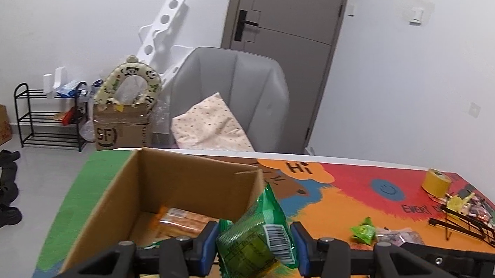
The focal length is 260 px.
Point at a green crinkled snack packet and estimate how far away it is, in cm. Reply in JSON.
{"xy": [255, 243], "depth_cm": 12.6}
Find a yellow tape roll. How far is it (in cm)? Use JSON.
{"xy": [437, 180], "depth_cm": 56.8}
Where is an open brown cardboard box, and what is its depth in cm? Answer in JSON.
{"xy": [191, 183], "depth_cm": 32.1}
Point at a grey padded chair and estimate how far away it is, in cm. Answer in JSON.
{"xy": [237, 96], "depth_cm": 106.6}
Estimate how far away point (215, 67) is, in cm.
101.1
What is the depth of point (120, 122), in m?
1.515
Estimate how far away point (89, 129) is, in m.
1.696
